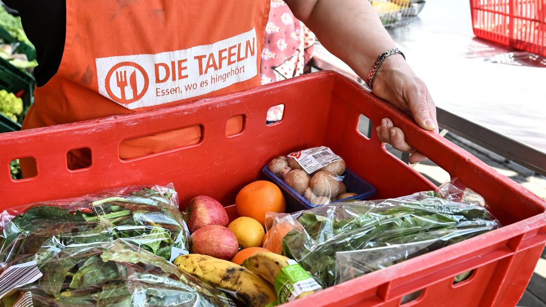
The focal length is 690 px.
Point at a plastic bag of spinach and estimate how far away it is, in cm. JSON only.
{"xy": [378, 231], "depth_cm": 77.8}
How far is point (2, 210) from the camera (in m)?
0.904
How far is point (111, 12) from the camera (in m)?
0.957
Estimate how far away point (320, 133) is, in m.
1.112
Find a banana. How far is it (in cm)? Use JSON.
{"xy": [229, 278], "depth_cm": 75.9}
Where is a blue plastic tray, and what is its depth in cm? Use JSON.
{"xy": [304, 205], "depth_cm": 97.1}
